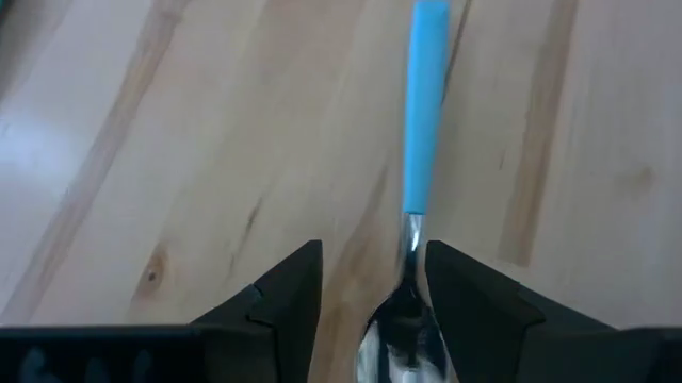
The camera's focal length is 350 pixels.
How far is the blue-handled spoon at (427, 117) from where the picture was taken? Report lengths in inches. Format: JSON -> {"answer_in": 5.1}
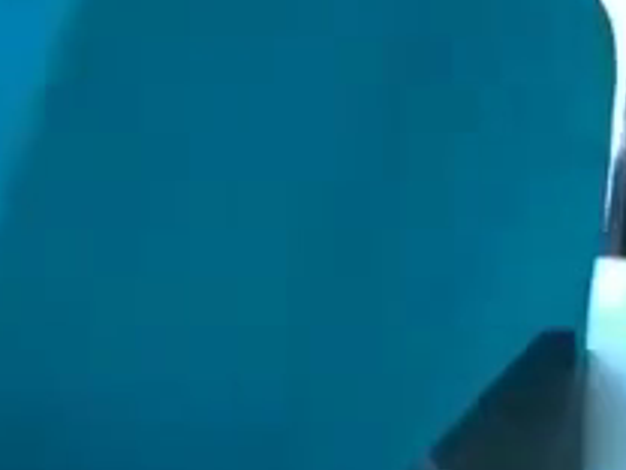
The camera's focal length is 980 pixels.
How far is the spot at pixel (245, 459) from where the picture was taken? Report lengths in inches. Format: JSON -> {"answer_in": 7.8}
